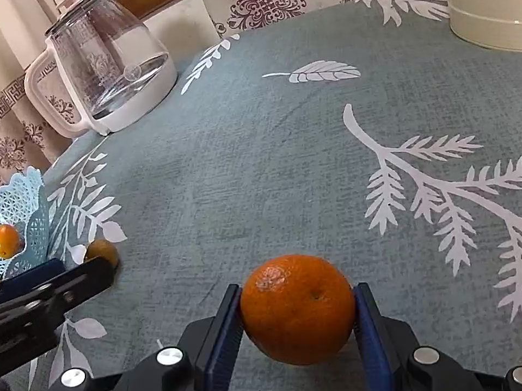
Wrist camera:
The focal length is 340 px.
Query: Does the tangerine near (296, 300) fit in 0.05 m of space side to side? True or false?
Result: True
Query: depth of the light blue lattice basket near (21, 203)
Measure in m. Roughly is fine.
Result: 0.30 m, roughly.
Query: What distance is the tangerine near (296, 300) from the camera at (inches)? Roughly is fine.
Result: Its depth is about 4 in.
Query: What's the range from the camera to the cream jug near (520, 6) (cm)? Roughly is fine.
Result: Its depth is about 19 cm.
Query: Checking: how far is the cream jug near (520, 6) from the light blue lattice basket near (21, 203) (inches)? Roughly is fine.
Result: ~22 in
